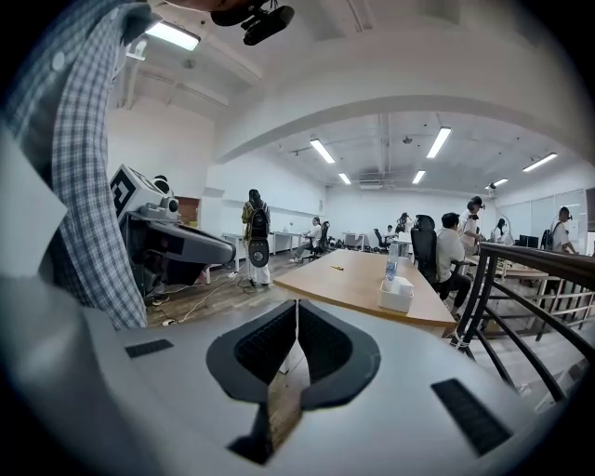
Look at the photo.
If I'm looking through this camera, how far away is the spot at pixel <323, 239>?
371 centimetres
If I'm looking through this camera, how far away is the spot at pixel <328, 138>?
326 centimetres
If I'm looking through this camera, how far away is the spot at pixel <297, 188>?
478 centimetres
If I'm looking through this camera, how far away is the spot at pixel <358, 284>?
67 centimetres
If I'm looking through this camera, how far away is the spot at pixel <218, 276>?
234 centimetres
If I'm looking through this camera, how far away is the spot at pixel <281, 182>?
413 centimetres
